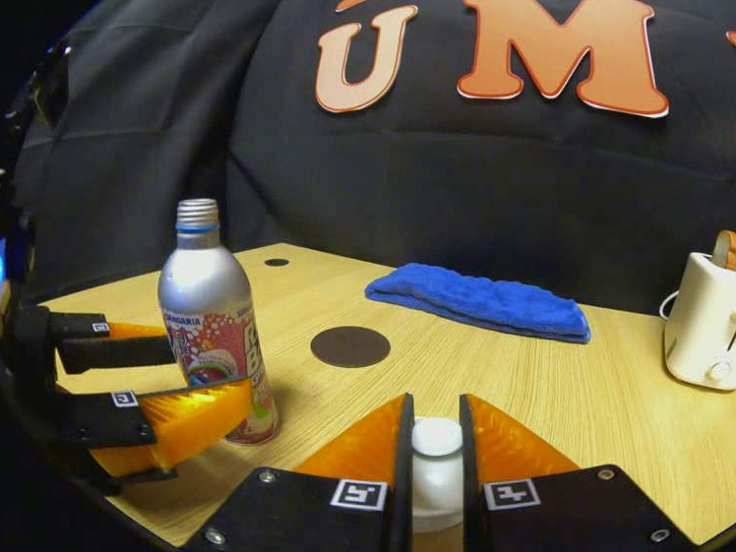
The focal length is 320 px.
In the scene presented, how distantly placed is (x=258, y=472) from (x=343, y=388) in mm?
215

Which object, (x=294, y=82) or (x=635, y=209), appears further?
(x=294, y=82)

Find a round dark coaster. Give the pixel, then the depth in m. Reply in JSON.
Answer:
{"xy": [350, 345], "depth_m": 0.361}

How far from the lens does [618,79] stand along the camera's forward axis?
0.838 feet

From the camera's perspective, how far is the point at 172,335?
0.162m

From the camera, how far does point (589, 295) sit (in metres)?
0.428

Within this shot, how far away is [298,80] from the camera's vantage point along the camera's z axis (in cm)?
62.2

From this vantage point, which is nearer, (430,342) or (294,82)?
(430,342)

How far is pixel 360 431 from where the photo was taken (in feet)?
0.391

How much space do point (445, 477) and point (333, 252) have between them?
25.19 inches

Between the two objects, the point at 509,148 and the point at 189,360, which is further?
the point at 509,148

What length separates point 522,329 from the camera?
0.376 m

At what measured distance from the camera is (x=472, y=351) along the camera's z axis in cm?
34.8

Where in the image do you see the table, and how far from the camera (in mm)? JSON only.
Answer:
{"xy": [587, 392], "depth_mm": 244}

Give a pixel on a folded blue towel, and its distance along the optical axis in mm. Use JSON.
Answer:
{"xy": [479, 301], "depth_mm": 421}

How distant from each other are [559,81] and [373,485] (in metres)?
0.550

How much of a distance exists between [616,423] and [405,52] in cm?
71.8

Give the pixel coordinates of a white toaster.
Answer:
(720, 323)

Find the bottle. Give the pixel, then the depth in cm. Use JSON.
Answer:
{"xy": [210, 313], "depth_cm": 16.0}

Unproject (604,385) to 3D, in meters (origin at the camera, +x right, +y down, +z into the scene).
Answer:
(0.245, 0.141, 0.248)

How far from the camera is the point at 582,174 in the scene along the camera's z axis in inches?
14.33

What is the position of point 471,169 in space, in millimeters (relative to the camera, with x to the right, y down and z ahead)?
(166, -200, 470)
